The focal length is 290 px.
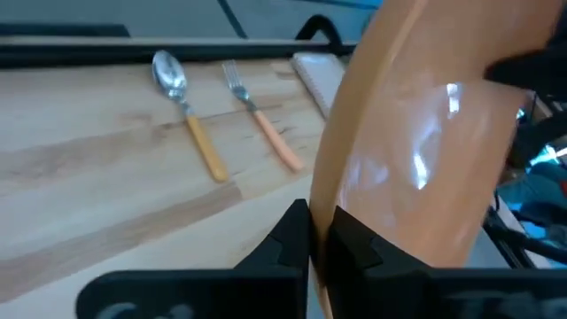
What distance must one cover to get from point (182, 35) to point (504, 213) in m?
1.804

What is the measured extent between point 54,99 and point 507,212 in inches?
35.42

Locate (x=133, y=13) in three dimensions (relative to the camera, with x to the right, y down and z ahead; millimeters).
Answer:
(-875, -851, 1623)

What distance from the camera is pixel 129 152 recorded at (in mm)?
327

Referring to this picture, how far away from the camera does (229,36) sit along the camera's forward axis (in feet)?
6.408

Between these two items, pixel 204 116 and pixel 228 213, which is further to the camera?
pixel 204 116

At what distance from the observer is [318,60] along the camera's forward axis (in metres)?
0.599

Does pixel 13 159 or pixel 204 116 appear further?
pixel 204 116

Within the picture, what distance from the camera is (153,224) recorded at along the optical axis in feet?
1.001

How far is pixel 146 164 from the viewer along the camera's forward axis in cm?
33.1

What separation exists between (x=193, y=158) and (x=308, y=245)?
316 millimetres

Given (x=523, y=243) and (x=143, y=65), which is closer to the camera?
(x=143, y=65)

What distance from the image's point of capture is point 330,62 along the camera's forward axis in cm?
62.0

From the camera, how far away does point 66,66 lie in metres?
0.336

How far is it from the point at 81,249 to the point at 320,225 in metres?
0.275

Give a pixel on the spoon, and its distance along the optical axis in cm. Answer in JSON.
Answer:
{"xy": [186, 106], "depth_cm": 39.1}

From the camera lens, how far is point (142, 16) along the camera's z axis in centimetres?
164.7

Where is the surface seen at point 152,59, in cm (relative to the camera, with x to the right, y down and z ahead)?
(-18.6, -14.3, 39.6)
